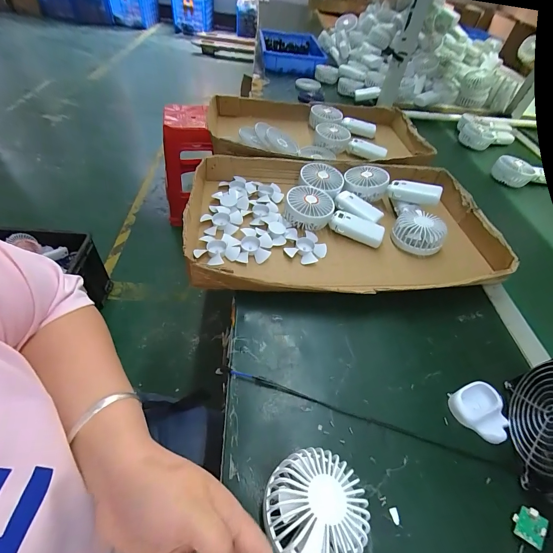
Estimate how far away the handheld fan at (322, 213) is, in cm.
53.1
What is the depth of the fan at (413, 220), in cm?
53.9
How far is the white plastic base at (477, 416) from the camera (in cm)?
34.6
